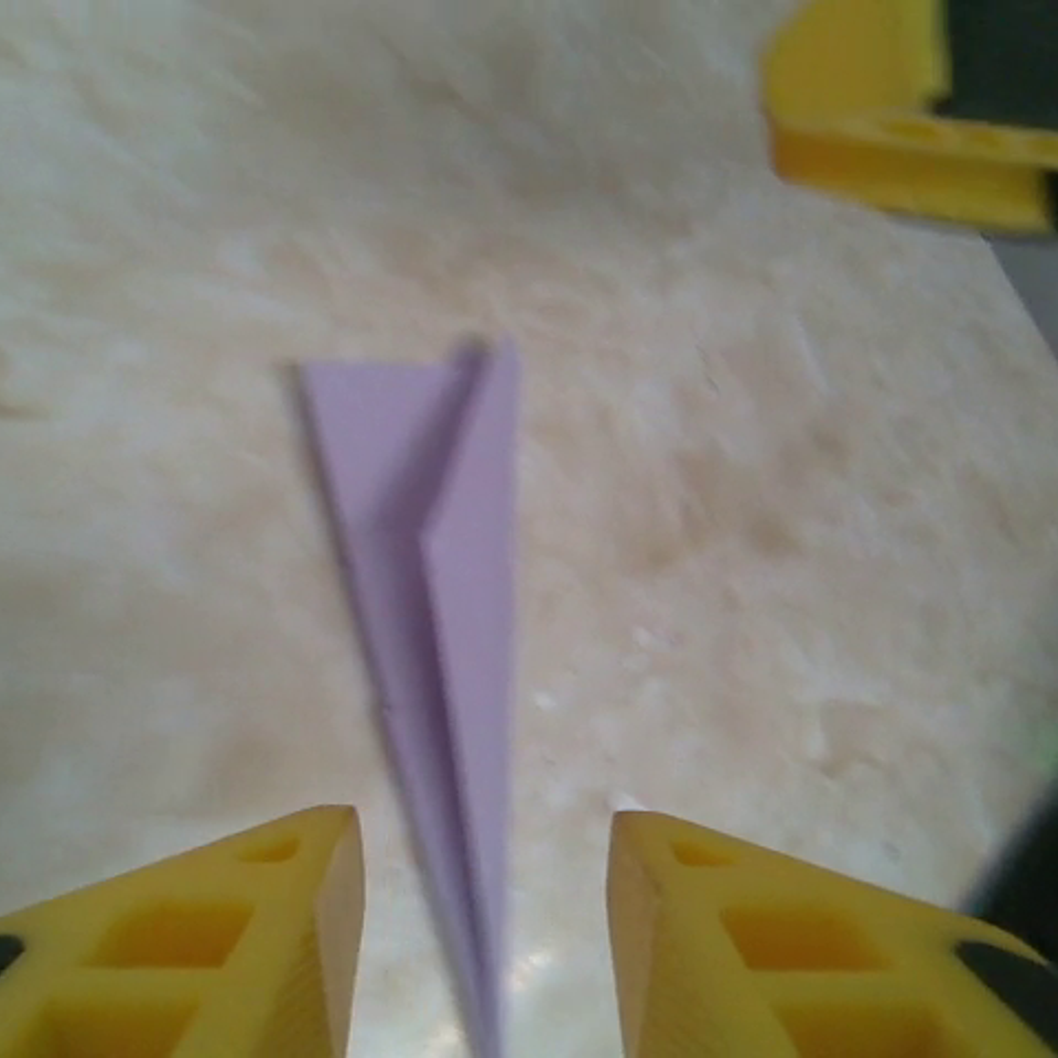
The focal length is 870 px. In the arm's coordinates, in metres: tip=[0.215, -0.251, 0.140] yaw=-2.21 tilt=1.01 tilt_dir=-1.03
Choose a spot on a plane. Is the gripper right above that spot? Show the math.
Plane: pixel (444, 640)
Where the gripper would land: (190, 900)
Offset right in the image ≈ 0.055 m
Offset up in the image ≈ 0.067 m
Image right, in the arm's axes = (cos(yaw), sin(yaw)) = (cos(-2.21), sin(-2.21)) = (-0.597, -0.803)
Image up, in the arm's axes = (-sin(yaw), cos(yaw)) = (0.803, -0.597)
Move = offset right × image right + offset up × image up = 0.055 × (-0.597, -0.803) + 0.067 × (0.803, -0.597) = (0.021, -0.084) m
Goal = tip + move = (0.215, -0.251) + (0.021, -0.084) = (0.236, -0.335) m
Distance to move = √(0.021² + (-0.084)²) = 0.087 m
Lined up (within 0.02 m)? 0.087 ≥ 0.02, so no
